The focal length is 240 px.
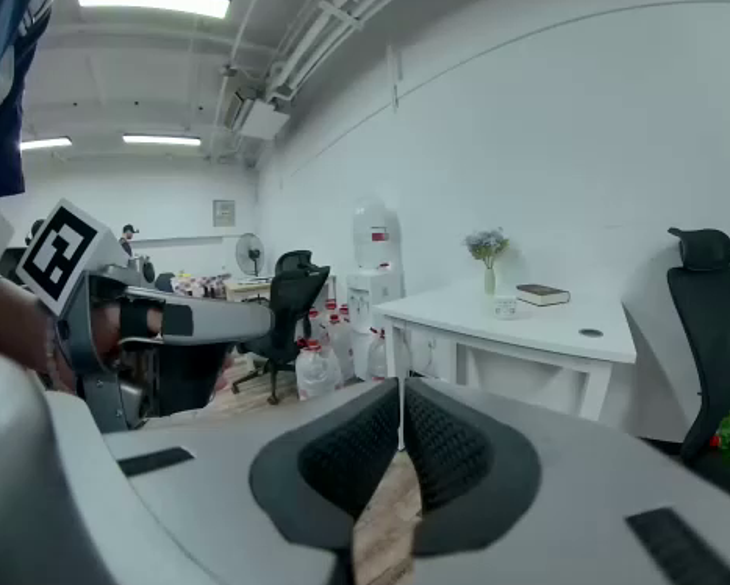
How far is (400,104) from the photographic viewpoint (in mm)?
1502

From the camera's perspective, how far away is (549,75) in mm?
671

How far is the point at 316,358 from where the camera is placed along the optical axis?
56.36 inches

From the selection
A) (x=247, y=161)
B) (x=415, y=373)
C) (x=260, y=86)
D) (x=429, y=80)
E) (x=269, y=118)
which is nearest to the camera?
(x=429, y=80)

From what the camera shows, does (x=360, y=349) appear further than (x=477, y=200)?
Yes

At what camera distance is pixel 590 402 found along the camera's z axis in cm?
43.0

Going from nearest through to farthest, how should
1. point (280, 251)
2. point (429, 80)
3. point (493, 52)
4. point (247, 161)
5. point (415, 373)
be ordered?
point (493, 52) → point (429, 80) → point (415, 373) → point (280, 251) → point (247, 161)

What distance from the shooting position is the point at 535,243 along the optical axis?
38.35 inches

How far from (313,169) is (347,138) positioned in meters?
0.83

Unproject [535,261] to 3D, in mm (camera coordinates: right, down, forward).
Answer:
(847, -134, 991)

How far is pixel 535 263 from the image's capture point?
0.99 meters

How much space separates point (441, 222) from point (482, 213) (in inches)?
11.64

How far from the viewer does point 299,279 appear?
156.1 cm

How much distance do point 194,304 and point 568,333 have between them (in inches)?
30.97

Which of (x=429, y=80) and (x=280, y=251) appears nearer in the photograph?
(x=429, y=80)

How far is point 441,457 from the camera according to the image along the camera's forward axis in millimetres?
80

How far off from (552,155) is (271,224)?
4.71 m

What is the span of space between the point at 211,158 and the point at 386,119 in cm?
496.0

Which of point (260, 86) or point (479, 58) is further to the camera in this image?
point (260, 86)

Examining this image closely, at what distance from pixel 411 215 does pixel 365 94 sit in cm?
140.1

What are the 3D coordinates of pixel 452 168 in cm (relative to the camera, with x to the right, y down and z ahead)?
(53.5, -77.2, 127.6)

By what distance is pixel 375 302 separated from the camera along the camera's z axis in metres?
1.68

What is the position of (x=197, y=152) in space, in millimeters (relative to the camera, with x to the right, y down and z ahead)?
(-3687, -2816, 4083)
